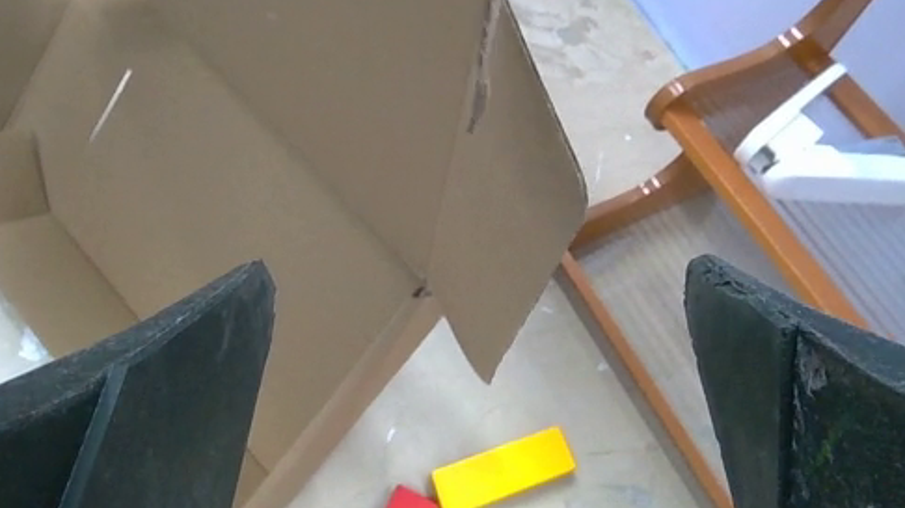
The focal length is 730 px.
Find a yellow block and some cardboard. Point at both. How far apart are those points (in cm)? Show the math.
Yellow block: at (522, 464), depth ≈ 44.6 cm
Cardboard: at (231, 136), depth ≈ 41.9 cm
Difference in the image plane ≈ 26.0 cm
Depth difference = 44.6 − 41.9 = 2.7 cm
Distance = √(difference in the image plane² + depth difference²) = √(26.0² + 2.7²) = 26.1 cm
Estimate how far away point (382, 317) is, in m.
0.38
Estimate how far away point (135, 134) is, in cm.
45.7
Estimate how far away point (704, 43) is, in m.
0.68
